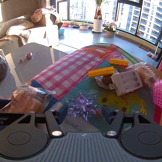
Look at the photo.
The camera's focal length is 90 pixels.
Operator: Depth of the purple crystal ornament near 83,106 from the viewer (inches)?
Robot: 7.0 inches
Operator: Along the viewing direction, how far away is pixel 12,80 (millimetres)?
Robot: 398 millimetres
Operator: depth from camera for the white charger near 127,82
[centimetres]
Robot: 19.8 centimetres
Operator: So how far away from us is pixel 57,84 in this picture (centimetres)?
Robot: 21.3 centimetres
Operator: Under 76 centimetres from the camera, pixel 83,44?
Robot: No
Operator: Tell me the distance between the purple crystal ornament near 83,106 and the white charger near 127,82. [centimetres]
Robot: 11.4 centimetres
